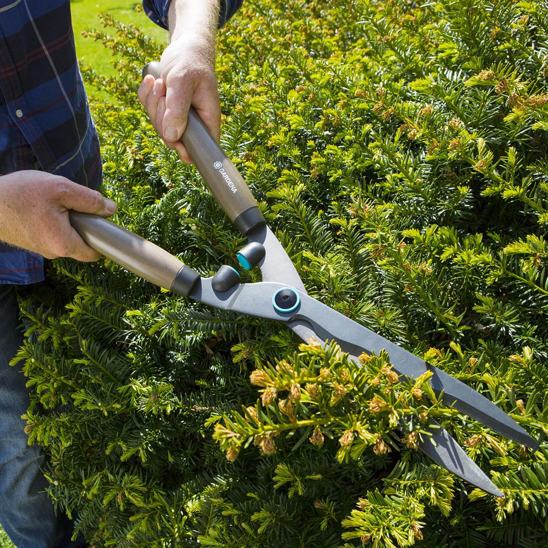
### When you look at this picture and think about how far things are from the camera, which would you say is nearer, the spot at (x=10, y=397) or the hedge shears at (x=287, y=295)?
When the spot at (x=10, y=397) and the hedge shears at (x=287, y=295) are compared by distance to the camera, the closer is the hedge shears at (x=287, y=295).

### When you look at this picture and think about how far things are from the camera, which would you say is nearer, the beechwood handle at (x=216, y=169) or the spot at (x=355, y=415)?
When the beechwood handle at (x=216, y=169) and the spot at (x=355, y=415) are compared by distance to the camera, the closer is the spot at (x=355, y=415).

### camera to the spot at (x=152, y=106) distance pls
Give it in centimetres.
From the viewpoint of this photo, the spot at (x=152, y=106) is 72.0cm away.

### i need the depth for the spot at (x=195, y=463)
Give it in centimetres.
The spot at (x=195, y=463) sits 66.6cm from the camera.

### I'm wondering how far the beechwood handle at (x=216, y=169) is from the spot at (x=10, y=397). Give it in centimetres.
The real-world distance between the spot at (x=10, y=397) and the beechwood handle at (x=216, y=169) is approximately 37.7cm.

